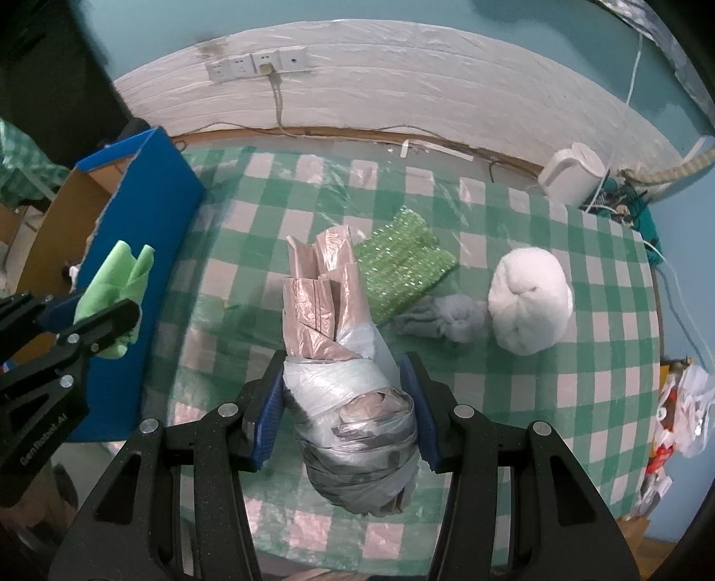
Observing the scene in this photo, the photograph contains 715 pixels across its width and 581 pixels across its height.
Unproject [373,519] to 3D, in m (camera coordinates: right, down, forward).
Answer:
(0.022, 0.187, 0.167)

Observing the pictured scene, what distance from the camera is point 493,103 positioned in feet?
1.78

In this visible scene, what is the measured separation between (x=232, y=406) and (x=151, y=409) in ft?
0.70

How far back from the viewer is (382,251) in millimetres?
244

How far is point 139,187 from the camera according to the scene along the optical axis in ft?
0.62

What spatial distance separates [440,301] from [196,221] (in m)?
0.27

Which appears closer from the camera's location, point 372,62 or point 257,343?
point 257,343

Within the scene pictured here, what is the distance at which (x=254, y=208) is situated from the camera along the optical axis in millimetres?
265

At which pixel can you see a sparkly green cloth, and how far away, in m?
[402, 267], 0.238 m

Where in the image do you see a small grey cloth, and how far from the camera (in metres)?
[440,320], 0.213 metres

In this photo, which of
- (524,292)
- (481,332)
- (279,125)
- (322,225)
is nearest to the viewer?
(524,292)

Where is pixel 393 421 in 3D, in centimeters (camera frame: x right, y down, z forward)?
(1.5, 4.1, 7.9)

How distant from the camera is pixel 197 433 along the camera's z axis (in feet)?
0.20

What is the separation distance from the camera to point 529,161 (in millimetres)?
678

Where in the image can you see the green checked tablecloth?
(603, 357)

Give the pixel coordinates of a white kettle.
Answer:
(571,177)

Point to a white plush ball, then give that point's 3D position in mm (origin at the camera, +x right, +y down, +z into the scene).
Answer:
(529, 301), at (138, 9, 175)

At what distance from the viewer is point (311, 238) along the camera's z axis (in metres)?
0.26

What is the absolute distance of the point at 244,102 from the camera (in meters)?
0.71

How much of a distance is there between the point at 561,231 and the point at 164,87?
117.2 centimetres

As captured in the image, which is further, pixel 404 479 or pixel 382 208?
pixel 382 208

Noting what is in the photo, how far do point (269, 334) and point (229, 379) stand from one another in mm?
55
